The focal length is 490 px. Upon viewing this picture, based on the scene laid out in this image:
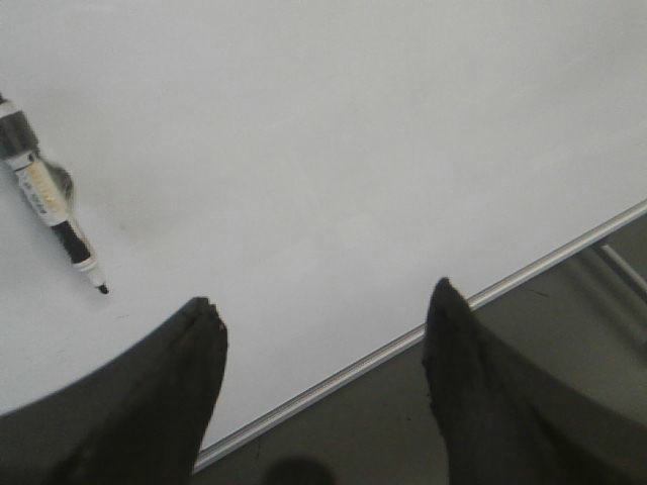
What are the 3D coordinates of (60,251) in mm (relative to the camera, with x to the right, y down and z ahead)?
(-178, 21, 336)

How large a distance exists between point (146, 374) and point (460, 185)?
40.0 cm

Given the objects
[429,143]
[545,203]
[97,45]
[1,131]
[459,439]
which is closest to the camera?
[459,439]

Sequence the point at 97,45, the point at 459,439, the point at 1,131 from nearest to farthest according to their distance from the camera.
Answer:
the point at 459,439, the point at 1,131, the point at 97,45

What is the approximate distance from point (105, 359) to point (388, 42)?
31.9 centimetres

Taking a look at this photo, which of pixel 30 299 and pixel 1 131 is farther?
pixel 30 299

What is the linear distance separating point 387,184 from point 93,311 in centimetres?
24.7

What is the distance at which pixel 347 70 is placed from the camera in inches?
14.57

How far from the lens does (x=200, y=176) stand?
14.02 inches

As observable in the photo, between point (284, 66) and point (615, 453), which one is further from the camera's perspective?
point (284, 66)

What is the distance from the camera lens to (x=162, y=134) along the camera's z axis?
0.34m

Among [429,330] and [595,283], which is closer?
[429,330]

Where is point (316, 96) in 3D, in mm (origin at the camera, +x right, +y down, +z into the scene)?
(-6, -92, 368)

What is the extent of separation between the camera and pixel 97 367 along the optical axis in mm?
375

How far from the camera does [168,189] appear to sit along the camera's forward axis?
0.35 meters

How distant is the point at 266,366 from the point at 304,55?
0.859ft

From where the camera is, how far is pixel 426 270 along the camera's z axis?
1.540 ft

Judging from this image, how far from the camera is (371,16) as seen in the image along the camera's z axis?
362 millimetres

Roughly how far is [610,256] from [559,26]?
1002mm

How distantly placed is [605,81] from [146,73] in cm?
40.6

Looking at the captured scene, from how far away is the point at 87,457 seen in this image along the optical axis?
6.3cm

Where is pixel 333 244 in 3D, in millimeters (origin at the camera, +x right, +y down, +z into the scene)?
(7, 20, 419)

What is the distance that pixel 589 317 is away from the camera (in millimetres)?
1240
